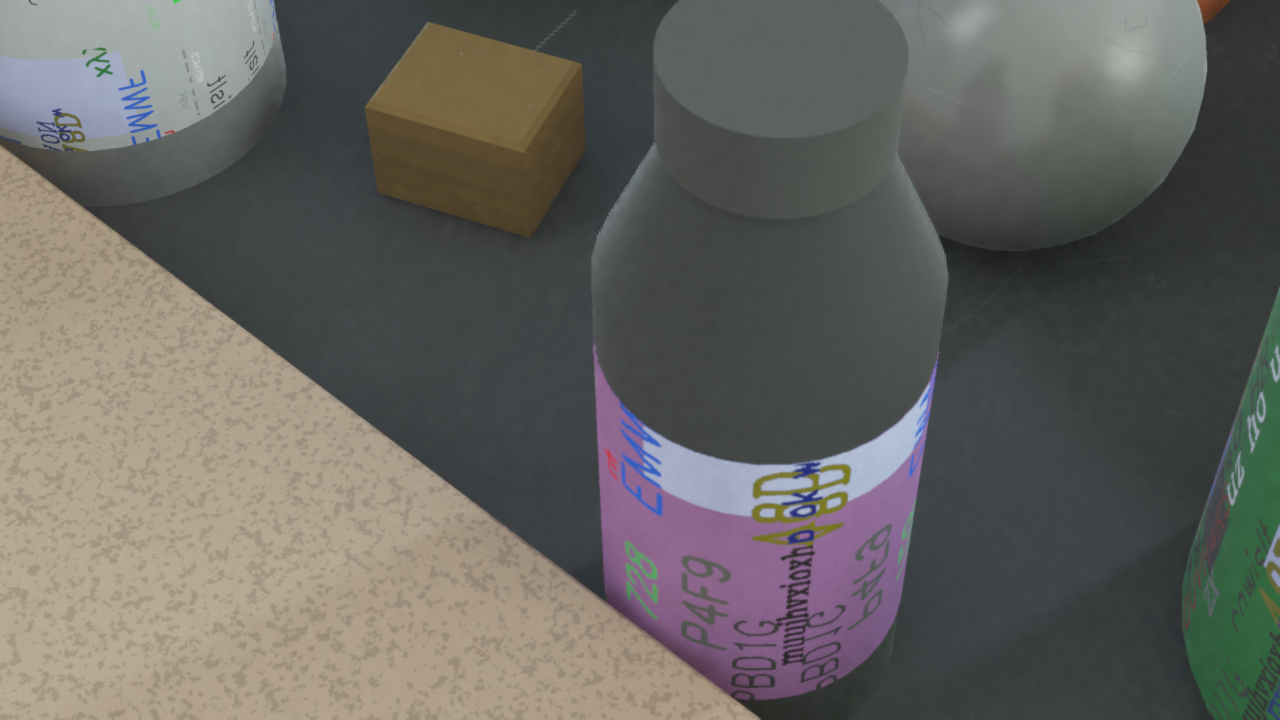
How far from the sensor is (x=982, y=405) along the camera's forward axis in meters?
0.359

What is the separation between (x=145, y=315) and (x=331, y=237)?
5.7cm

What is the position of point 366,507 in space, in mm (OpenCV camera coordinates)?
(-42, 23, 312)

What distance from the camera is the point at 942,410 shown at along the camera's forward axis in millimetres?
359

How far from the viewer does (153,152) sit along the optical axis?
38.7 cm

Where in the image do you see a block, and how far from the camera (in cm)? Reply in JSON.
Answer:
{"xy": [477, 128], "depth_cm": 37.1}

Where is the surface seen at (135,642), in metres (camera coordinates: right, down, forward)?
(-0.074, 0.041, 0.297)

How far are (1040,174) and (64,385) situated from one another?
0.544 ft

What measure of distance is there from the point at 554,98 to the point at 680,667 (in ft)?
0.419

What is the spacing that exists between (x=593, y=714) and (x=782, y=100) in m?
0.101

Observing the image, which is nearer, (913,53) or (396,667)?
(396,667)

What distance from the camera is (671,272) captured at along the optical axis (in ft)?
0.814

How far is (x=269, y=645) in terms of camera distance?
29.6 cm

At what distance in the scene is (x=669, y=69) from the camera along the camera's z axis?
0.771 feet

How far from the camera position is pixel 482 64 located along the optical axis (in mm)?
383

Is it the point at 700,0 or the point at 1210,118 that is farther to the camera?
the point at 1210,118

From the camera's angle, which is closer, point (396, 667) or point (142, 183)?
point (396, 667)

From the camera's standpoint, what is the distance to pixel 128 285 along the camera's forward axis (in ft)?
1.125
